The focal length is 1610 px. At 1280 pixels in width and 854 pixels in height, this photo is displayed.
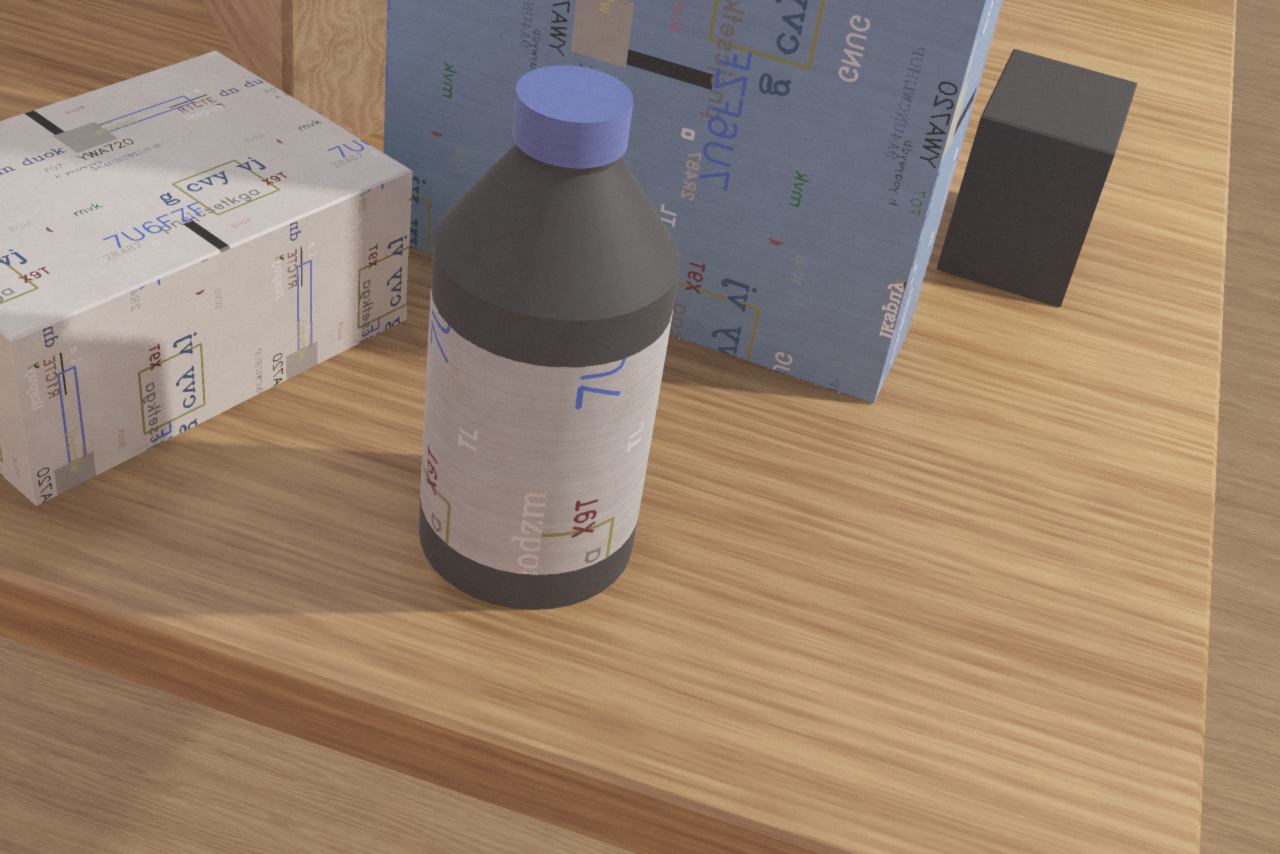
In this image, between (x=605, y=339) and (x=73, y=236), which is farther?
(x=73, y=236)

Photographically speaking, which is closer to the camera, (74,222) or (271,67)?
(74,222)

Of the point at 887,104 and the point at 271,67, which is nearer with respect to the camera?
the point at 887,104

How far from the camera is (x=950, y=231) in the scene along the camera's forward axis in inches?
25.33

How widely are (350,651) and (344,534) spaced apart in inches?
1.90

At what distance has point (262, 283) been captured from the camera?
516 millimetres

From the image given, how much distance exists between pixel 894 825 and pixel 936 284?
0.272 metres

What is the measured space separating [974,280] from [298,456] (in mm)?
287

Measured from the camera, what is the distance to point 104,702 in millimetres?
1498

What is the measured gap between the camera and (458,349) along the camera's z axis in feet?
1.419

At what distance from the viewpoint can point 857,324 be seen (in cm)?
56.4

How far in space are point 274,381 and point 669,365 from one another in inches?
5.51

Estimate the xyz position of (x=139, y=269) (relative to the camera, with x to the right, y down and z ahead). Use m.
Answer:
(-0.150, -0.047, 0.482)

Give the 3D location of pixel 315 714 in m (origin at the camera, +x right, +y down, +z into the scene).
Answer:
(-0.093, 0.082, 0.461)

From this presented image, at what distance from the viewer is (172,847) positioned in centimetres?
138.8

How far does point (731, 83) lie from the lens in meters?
0.529

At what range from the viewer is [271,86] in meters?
0.576
